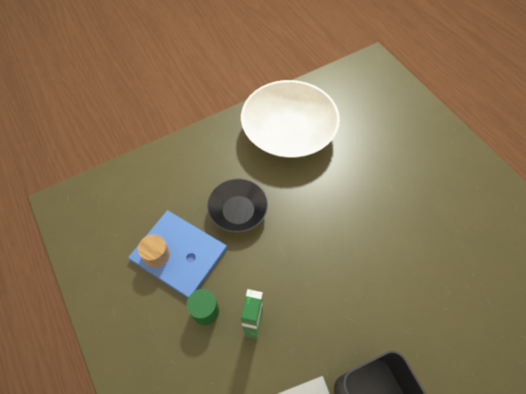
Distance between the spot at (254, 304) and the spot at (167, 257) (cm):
16 centimeters
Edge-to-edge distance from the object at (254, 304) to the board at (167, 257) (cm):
7 centimeters
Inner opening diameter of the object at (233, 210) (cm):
8 centimeters
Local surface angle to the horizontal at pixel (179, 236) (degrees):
0°
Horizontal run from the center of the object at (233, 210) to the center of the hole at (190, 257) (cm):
9 centimeters
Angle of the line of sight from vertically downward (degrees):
29°
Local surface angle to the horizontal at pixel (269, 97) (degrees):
51°
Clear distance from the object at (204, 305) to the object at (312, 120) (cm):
21 centimeters
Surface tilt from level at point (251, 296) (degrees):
0°
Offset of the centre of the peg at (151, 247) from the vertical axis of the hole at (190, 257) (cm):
4 centimeters
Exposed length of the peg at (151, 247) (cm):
3 centimeters
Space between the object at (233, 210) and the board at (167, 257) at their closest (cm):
2 centimeters
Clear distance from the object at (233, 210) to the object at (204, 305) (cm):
9 centimeters
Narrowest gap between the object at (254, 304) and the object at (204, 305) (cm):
4 centimeters
